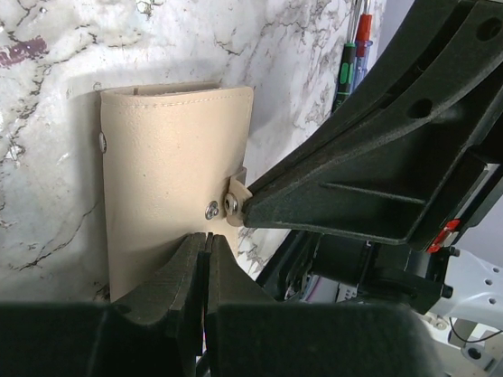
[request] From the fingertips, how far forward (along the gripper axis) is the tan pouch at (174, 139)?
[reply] 1.0 cm
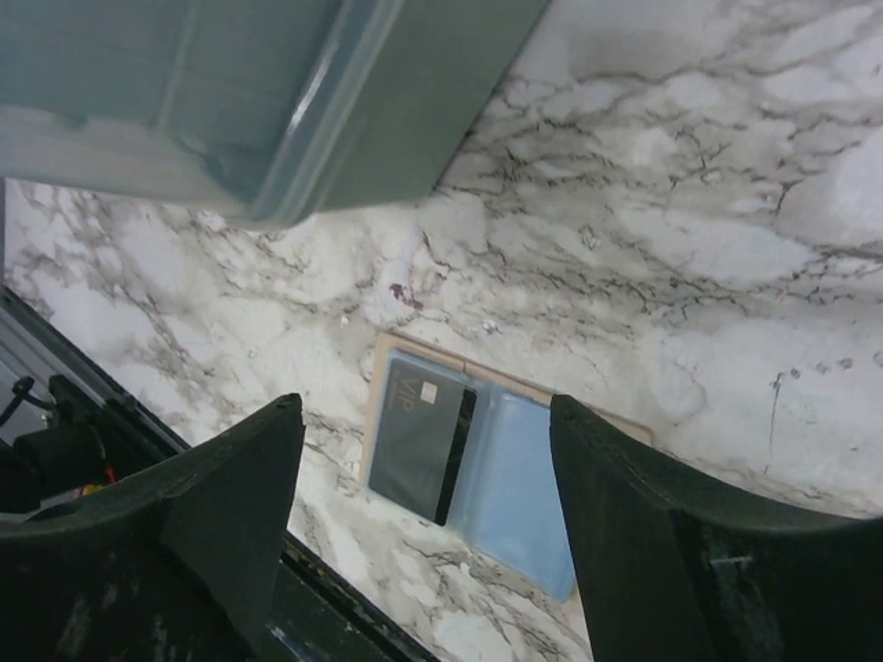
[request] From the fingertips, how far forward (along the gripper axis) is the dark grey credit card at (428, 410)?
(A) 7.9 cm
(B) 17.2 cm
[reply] (A)
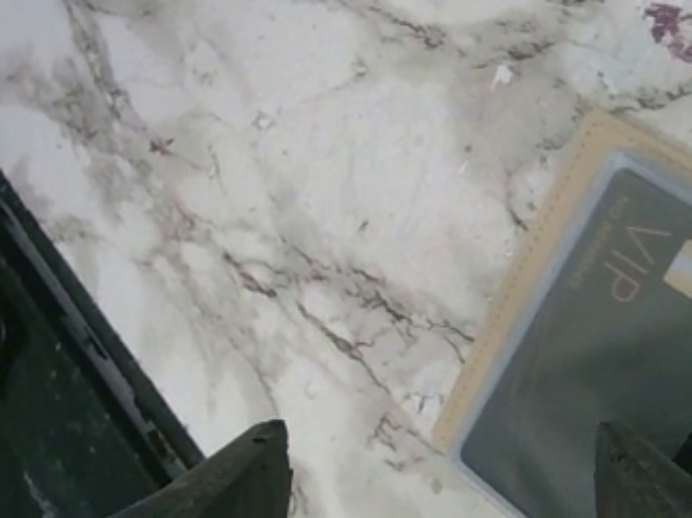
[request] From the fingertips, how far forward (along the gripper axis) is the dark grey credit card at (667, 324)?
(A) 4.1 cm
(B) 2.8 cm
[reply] (A)
